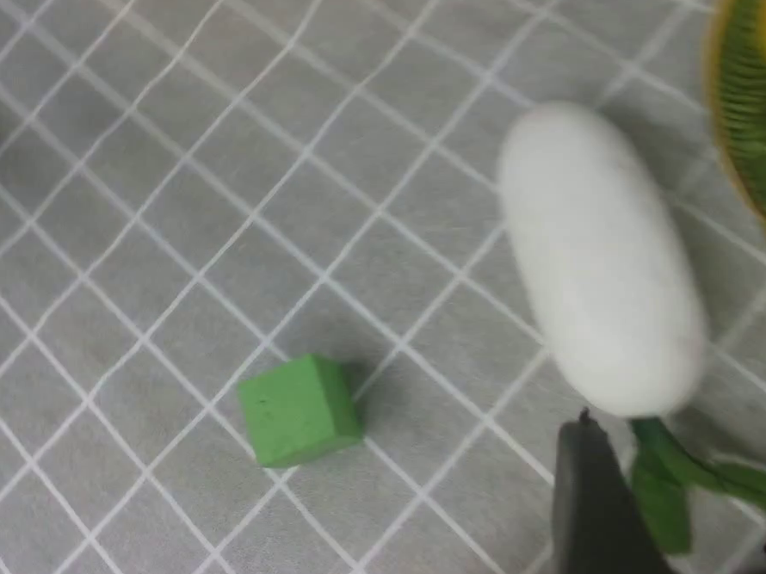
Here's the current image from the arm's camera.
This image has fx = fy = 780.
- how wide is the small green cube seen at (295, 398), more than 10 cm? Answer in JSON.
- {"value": false}
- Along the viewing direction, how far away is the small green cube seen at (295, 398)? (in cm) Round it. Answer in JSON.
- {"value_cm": 31}
